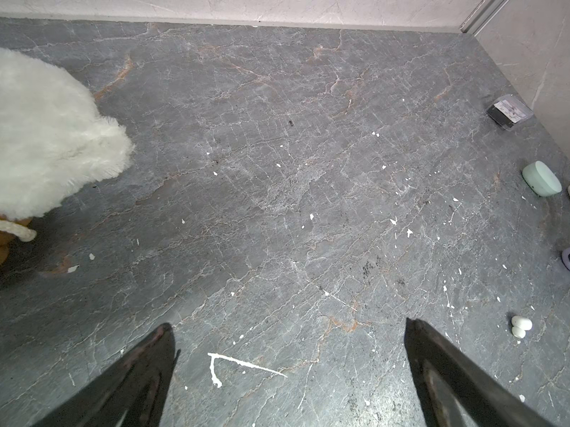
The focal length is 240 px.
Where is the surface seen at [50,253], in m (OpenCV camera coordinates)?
(-0.187, 0.029, 0.201)

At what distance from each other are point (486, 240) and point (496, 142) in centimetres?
21.5

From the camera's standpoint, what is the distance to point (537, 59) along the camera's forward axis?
0.518m

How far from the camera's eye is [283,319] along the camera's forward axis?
0.750 ft

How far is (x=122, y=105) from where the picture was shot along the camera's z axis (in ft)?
0.845

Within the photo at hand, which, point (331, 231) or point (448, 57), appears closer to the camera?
point (331, 231)

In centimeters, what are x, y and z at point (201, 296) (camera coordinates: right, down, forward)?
(-7.3, 6.8, 21.8)

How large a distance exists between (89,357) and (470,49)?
2.688 ft

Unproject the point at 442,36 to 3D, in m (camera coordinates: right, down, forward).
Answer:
(0.361, -0.380, 0.514)

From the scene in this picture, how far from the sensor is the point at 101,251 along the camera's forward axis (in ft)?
0.688

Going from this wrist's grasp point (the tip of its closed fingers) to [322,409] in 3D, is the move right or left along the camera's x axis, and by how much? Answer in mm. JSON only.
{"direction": "right", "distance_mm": 30}

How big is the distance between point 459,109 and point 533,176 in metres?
0.167

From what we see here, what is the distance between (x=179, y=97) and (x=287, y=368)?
0.290m

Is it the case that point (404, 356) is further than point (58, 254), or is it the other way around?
point (404, 356)

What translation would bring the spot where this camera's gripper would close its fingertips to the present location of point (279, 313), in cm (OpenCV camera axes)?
(-0.8, 4.1, 13.3)

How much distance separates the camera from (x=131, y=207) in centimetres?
22.7

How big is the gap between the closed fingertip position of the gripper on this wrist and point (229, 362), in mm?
139

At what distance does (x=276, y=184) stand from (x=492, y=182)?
373 mm

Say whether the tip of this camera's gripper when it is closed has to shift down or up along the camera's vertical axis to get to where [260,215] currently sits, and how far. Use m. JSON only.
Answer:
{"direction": "up", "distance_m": 0.045}

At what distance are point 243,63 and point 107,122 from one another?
0.202 metres

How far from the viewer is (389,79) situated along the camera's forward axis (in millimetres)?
402

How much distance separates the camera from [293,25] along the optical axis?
39.9cm

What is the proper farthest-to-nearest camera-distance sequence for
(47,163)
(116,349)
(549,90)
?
(549,90)
(116,349)
(47,163)

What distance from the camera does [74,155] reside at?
167 millimetres

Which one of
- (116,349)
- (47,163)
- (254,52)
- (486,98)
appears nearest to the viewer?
(47,163)

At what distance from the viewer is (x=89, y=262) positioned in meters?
0.205

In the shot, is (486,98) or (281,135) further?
(486,98)
